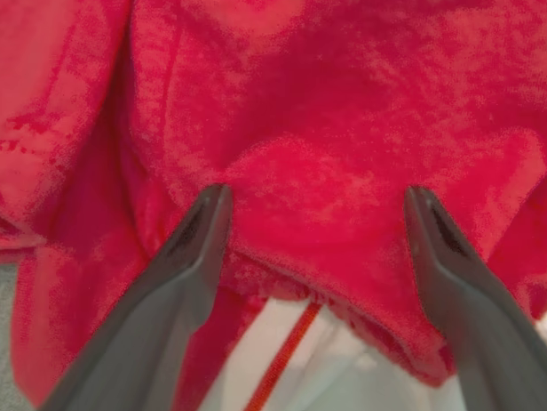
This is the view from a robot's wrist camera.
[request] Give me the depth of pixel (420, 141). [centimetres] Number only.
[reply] 9.9
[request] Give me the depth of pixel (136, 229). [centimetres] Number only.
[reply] 10.7
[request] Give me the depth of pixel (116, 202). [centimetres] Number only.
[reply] 10.4
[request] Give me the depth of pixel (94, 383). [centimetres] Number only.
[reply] 6.4
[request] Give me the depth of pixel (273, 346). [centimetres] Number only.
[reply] 10.9
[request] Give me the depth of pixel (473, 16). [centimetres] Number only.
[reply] 8.5
